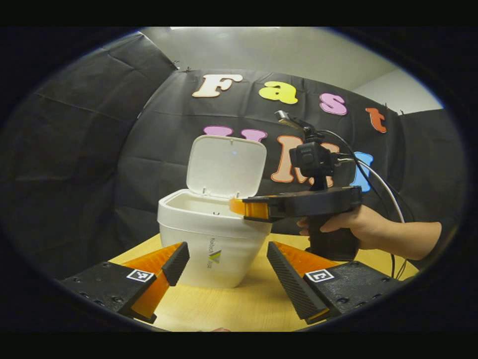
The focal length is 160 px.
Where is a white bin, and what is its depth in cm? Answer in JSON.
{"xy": [224, 238], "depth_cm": 25.3}
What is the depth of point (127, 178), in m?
0.852
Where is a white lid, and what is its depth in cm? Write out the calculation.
Location: (227, 161)
Endpoints: (188, 162), (262, 171)
Apparent span = √((262 − 188)² + (171 − 162)²) = 75 px
Actual span ≈ 20.1 cm
Distance from the camera = focal length × actual span / apparent span = 160 × 20.1 / 75 = 42.9 cm
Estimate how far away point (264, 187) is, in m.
0.769
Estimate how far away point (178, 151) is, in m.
0.825
